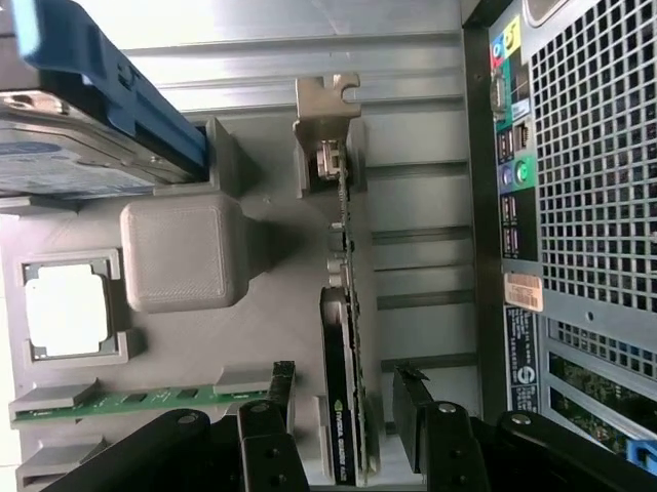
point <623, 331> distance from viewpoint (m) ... 0.14
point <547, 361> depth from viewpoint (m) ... 0.23
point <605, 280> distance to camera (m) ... 0.15
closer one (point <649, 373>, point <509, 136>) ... point <649, 373>
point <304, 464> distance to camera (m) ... 0.24
